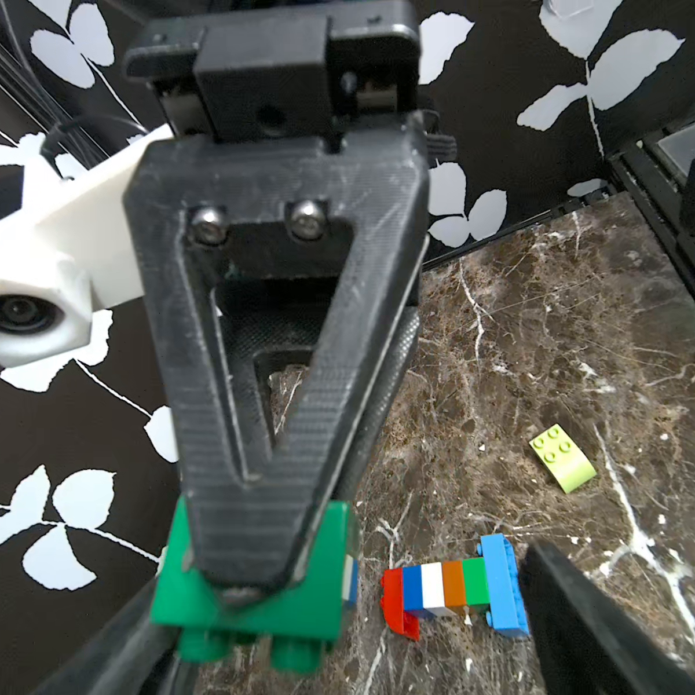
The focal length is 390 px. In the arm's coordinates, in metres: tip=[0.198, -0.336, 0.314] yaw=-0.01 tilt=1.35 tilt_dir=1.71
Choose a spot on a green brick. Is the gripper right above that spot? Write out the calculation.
Green brick: pixel (477, 597)
Where the gripper would land: (362, 557)
Error right in the image ~ -0.061 m, after correcting for the viewing angle (in raw pixels, the point is right of the landing spot)
Error up in the image ~ 0.064 m, after correcting for the viewing angle (in raw pixels, the point is below the landing spot)
Image right, in the arm's axes = (cos(yaw), sin(yaw)) = (cos(-0.01), sin(-0.01)) = (1.000, -0.010)
Image up, in the arm's axes = (-sin(yaw), cos(yaw)) = (0.010, 1.000)
Move = error right * image right + error up * image up = -0.061 * (1.000, -0.010) + 0.064 * (0.010, 1.000) = (-0.060, 0.065) m
New position = tip + move = (0.198, -0.336) + (-0.060, 0.065) = (0.138, -0.271) m
Length of the move = sqrt((-0.060)**2 + 0.065**2) = 0.088 m
Lined up (within 0.02 m)? 0.088 >= 0.02, so no
